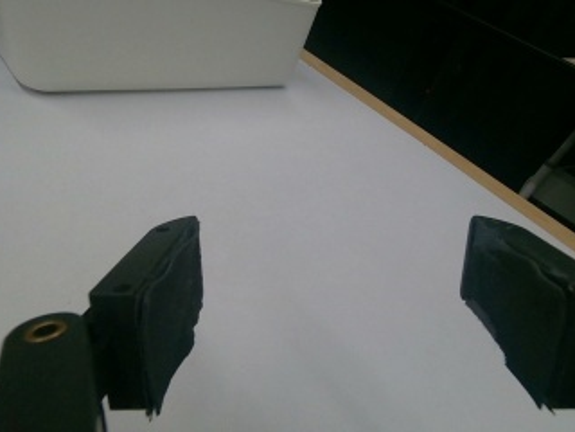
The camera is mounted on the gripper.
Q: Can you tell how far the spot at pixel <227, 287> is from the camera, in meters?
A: About 0.208 meters from the camera.
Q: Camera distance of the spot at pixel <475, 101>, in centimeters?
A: Roughly 156.4 centimeters.
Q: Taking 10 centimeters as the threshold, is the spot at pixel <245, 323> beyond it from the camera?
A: yep
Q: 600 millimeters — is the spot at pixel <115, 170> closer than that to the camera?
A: yep
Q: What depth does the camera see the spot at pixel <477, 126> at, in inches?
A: Close to 63.5 inches.
